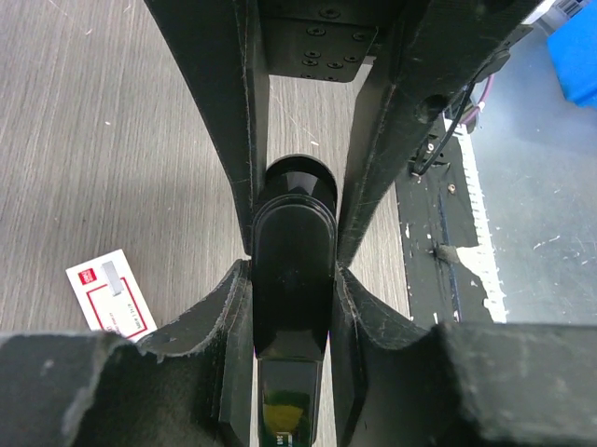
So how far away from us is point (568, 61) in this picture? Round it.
60 centimeters
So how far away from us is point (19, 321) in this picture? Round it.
24 centimeters
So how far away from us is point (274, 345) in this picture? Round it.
13 centimeters
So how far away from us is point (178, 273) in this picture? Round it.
29 centimeters
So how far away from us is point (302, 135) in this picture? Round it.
38 centimeters
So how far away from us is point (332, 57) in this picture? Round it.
14 centimeters
